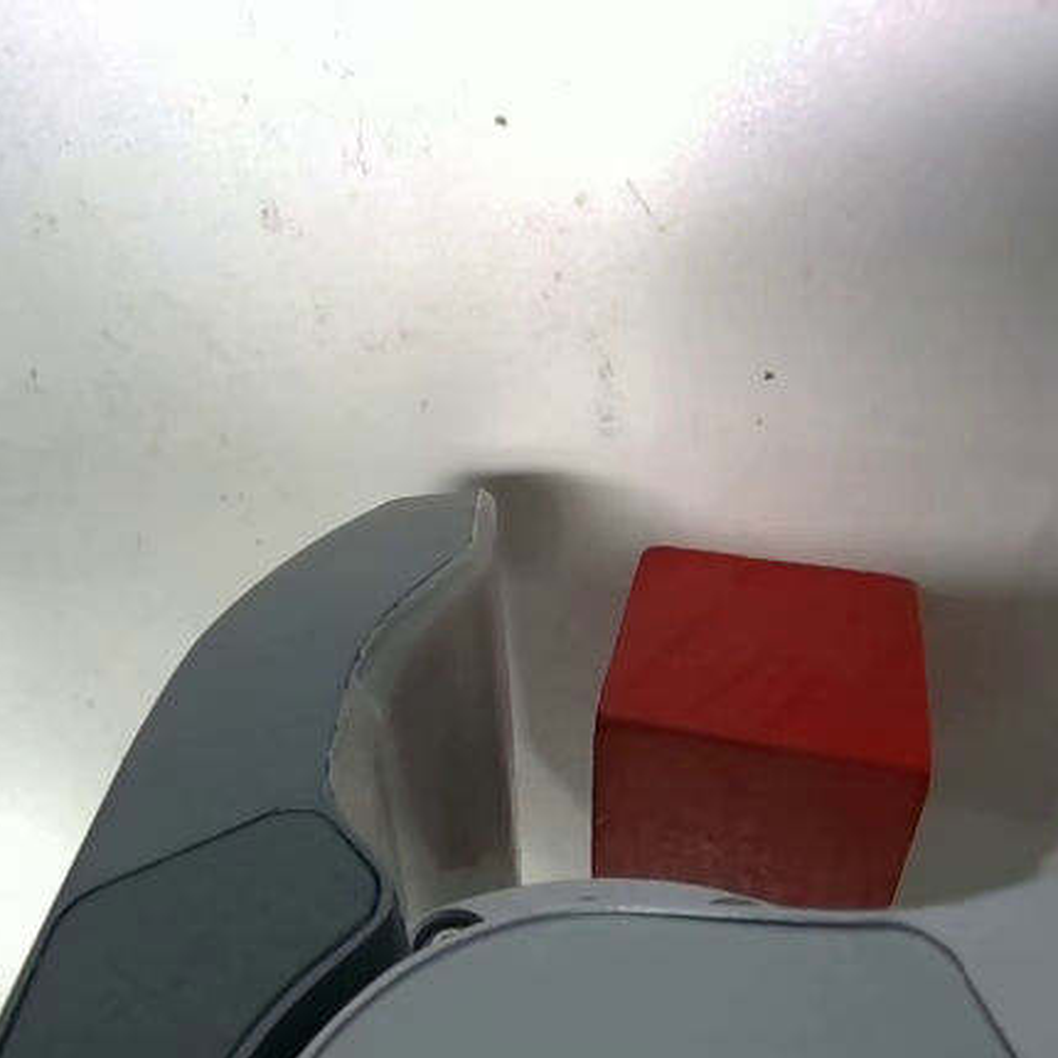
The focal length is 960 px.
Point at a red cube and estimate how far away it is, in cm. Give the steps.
Pixel: (763, 719)
Edges: (598, 710), (927, 751)
Apparent span = √((927 - 598)² + (751 - 710)²) = 332 px
Real span ≈ 4.0 cm
Distance = focal length · real span / apparent span = 960 · 4.0 / 332 = 11.6 cm
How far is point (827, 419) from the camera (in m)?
0.130
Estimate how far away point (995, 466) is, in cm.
12.7
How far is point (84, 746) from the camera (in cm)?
23.4
